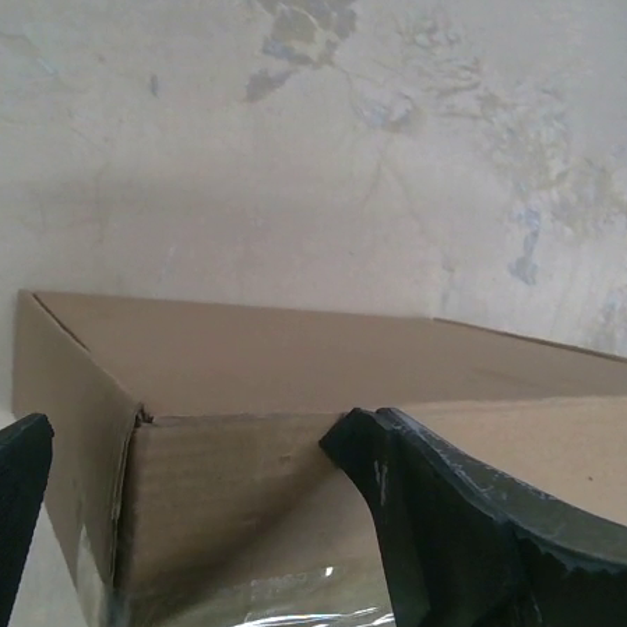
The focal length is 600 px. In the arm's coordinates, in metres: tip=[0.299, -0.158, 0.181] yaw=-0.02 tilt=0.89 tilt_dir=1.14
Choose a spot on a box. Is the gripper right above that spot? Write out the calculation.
Box: pixel (194, 393)
Where the gripper would land: (214, 416)
Error right in the image ≈ -0.005 m
Error up in the image ≈ 0.006 m
Image right, in the arm's axes = (cos(yaw), sin(yaw)) = (cos(-0.02), sin(-0.02)) = (1.000, -0.020)
Image up, in the arm's axes = (-sin(yaw), cos(yaw)) = (0.020, 1.000)
Move = error right × image right + error up × image up = -0.005 × (1.000, -0.020) + 0.006 × (0.020, 1.000) = (-0.005, 0.006) m
Goal = tip + move = (0.299, -0.158) + (-0.005, 0.006) = (0.294, -0.152) m
Distance to move = √((-0.005)² + 0.006²) = 0.008 m
Lined up (within 0.02 m)? 0.008 < 0.02, so yes
